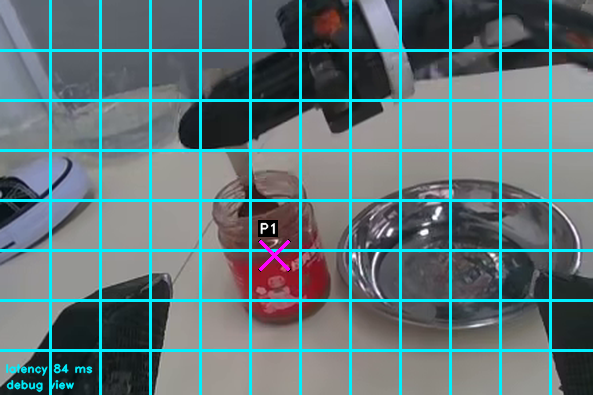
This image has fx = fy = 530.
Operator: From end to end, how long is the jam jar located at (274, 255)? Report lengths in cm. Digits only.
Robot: 9.7
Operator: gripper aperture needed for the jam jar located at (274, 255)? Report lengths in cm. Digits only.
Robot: 5.4
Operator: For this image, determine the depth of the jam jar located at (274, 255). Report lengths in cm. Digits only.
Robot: 29.0
